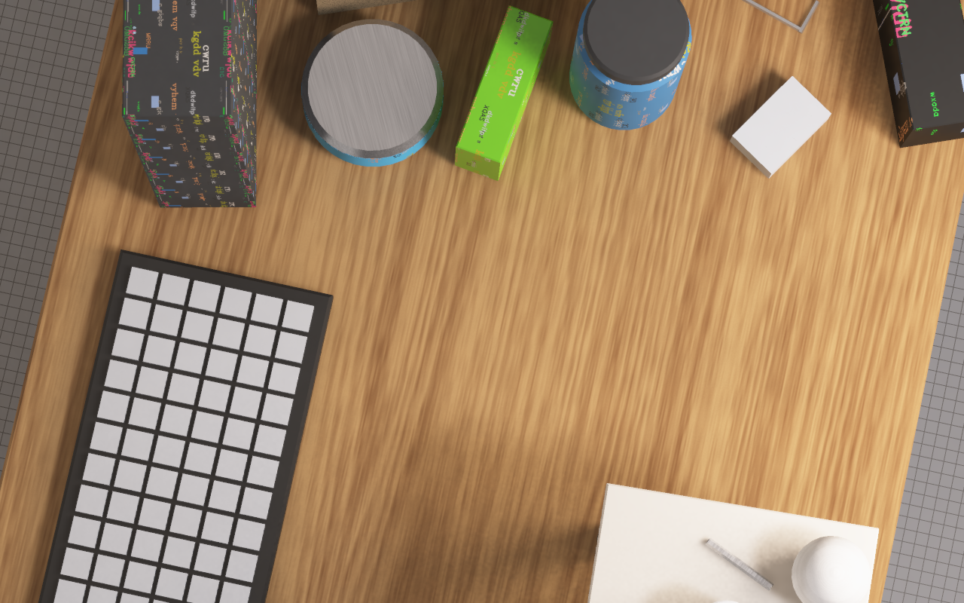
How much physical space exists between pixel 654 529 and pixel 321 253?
30.4 centimetres

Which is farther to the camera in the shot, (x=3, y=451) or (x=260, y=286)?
(x=3, y=451)

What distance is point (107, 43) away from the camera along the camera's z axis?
2.148 meters

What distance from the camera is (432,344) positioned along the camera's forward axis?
2125mm

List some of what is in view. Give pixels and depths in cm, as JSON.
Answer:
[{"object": "can", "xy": [372, 93], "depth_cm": 211.1}]

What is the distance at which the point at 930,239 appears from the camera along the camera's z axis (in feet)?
7.020

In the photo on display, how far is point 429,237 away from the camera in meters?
2.134

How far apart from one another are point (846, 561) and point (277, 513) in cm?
36.6

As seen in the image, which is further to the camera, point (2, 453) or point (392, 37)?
point (2, 453)

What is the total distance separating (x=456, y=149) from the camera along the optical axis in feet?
6.853

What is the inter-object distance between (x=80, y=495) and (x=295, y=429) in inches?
5.21

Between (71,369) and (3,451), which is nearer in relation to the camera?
(71,369)

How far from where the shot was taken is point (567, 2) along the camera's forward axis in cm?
215.7

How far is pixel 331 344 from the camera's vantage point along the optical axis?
2.124 meters

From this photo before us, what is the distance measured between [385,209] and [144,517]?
0.771 ft

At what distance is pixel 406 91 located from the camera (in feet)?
6.927

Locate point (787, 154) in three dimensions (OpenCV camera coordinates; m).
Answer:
(0.183, -0.088, 2.128)

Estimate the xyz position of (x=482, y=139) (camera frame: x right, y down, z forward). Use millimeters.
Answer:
(0, -95, 2081)
